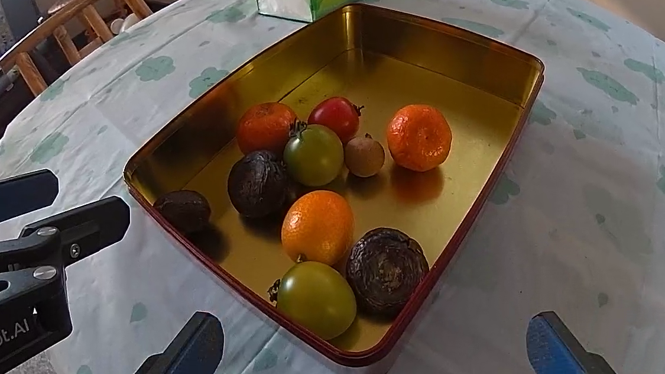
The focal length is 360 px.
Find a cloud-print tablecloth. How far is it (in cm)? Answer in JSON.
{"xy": [644, 175], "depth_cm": 22.8}
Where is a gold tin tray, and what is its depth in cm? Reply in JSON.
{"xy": [437, 35], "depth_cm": 26.2}
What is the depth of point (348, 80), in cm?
28.7
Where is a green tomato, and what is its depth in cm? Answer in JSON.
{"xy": [317, 299], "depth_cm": 15.0}
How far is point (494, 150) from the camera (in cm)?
24.1
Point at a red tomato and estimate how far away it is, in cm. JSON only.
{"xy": [334, 116], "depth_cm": 22.5}
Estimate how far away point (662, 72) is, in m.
0.329
